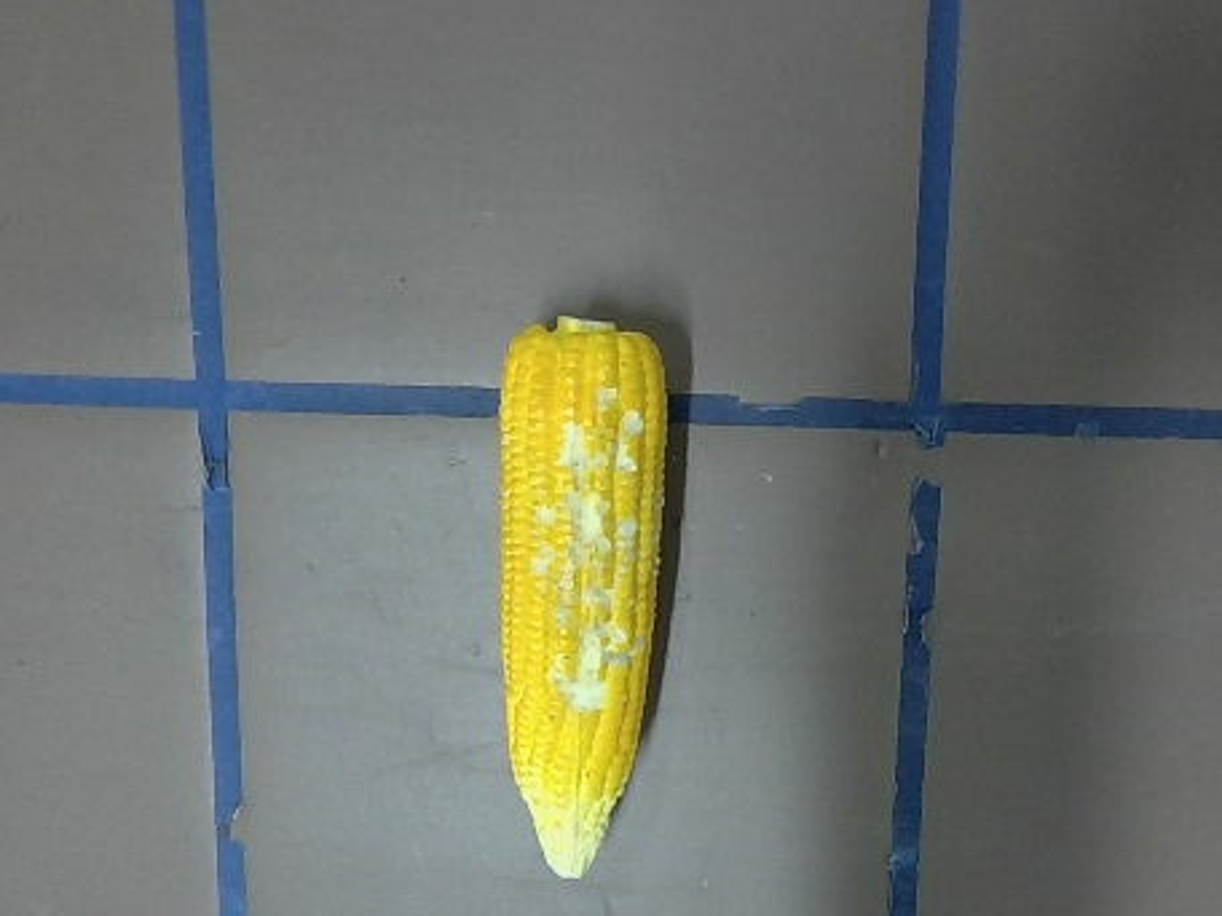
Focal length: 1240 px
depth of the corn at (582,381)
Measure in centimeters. The depth is 36.7cm.
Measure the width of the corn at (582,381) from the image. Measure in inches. 1.9in, roughly.
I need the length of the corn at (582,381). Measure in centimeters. Roughly 18.1cm.
